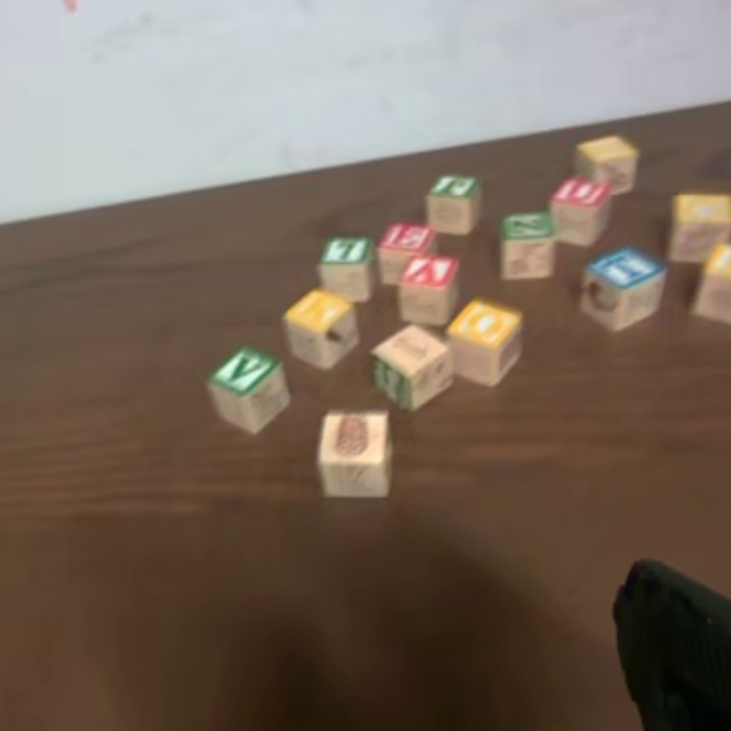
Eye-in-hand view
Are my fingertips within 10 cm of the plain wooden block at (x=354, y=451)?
No

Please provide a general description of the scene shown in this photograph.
A number of small wooden cubes, many with coloured faces bearing letters, are scattered across a dark brown wood-grain surface. A pale, whitish area lies behind the surface, and part of a black object, probably the gripper, is visible at the lower right.

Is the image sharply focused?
No, the image is somewhat blurry.

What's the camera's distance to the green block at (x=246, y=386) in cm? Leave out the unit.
35.0

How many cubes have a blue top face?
One cube.

